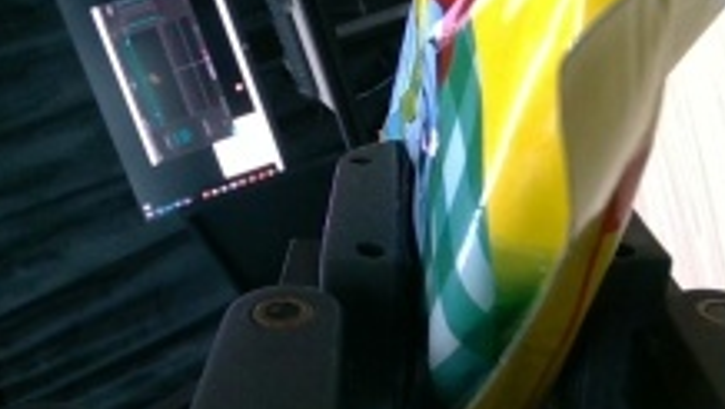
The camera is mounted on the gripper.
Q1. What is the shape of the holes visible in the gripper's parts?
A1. Round

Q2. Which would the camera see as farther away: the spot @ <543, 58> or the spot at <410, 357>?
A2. The spot at <410, 357> is further.

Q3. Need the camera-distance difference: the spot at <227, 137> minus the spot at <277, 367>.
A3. Roughly 64.0 inches farther from the camera.

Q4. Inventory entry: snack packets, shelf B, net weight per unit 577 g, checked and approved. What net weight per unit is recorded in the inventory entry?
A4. 577 g

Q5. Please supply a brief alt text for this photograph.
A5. Gripper holding a colourful packet near a lit screen

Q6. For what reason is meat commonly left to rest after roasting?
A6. Resting allows the juices to redistribute, so that less liquid is lost when the meat is carved.

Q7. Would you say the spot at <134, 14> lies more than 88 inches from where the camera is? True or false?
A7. False.

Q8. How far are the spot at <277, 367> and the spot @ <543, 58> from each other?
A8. Around 1.5 inches, point to point.

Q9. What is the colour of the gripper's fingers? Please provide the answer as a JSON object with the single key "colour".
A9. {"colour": "black"}

